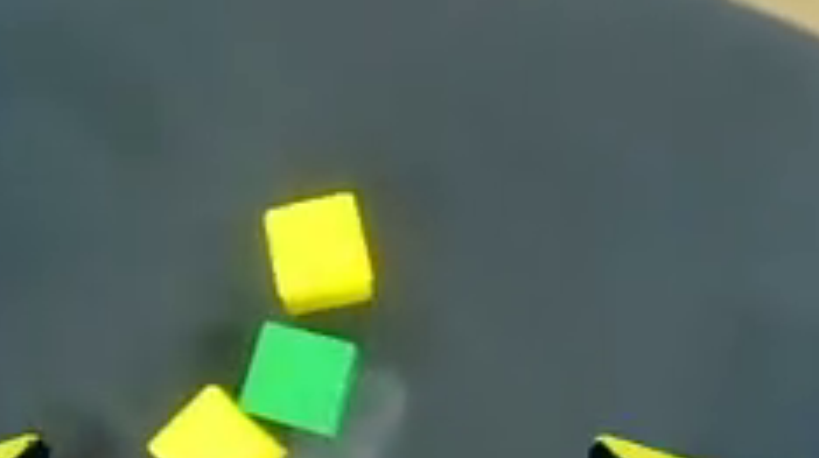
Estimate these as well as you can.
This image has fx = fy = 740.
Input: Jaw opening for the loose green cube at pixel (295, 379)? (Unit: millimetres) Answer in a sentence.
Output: For the loose green cube at pixel (295, 379), the width is 32mm.
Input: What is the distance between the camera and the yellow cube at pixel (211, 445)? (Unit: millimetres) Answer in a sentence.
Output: The yellow cube at pixel (211, 445) sits 214mm from the camera.
